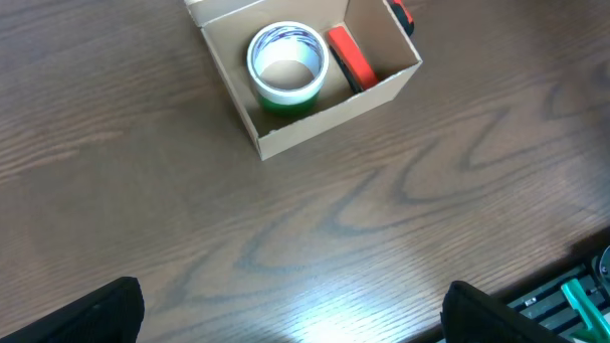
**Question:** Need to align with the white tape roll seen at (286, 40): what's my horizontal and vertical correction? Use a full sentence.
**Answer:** For the TCP to aim directly at the white tape roll, the required in-plane correction is 0cm left and 5cm up.

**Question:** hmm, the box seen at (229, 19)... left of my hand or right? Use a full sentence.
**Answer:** To bring the tool in line with the box, nudge it left.

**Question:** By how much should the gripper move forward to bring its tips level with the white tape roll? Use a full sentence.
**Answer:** Along where the gripper points, the separation between its tips and the white tape roll is 35cm.

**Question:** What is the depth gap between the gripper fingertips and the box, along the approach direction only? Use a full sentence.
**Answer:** Counting only the direction the gripper points, the box is ahead of the jaw tips by 32cm.

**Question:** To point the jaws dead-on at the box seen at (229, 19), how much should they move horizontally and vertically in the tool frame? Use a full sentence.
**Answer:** The alignment correction needed for the box seen at (229, 19) in the gripper's frame is 7cm left and 7cm up.

